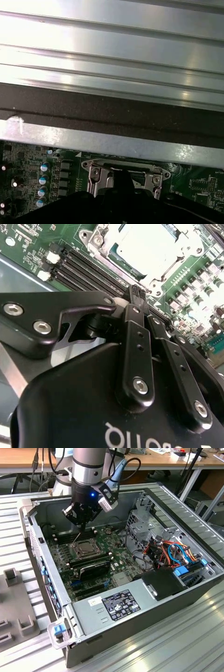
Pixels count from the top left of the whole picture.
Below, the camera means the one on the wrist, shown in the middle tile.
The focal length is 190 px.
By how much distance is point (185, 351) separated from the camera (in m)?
0.12

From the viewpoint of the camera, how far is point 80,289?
203mm

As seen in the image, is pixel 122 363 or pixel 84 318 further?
pixel 84 318

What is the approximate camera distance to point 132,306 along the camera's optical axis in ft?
0.42

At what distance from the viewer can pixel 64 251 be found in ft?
0.55

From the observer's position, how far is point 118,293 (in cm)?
20.4

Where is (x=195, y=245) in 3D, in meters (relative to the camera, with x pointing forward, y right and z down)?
(0.170, 0.079, -0.086)

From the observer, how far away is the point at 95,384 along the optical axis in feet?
0.23

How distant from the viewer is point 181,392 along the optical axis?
0.254 ft

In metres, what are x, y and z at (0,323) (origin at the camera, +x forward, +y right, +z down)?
(0.071, -0.042, -0.005)

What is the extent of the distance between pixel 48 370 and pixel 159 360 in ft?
0.20

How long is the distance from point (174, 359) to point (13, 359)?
74 mm

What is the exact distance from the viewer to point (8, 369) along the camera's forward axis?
76 mm

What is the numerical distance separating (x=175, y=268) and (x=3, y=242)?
16.7 centimetres

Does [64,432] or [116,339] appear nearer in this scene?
[64,432]

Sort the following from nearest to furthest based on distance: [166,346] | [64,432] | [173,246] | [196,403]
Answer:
[64,432]
[196,403]
[166,346]
[173,246]

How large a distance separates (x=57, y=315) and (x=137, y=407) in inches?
2.10
